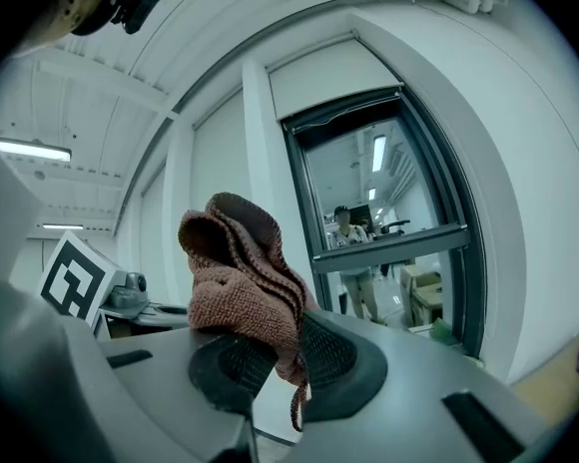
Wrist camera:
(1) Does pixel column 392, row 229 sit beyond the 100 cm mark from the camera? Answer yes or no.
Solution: No.
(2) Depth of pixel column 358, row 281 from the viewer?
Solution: About 162.4 cm.
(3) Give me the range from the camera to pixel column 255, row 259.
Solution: About 9.1 cm.
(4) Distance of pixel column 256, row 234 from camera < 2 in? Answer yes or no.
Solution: No.
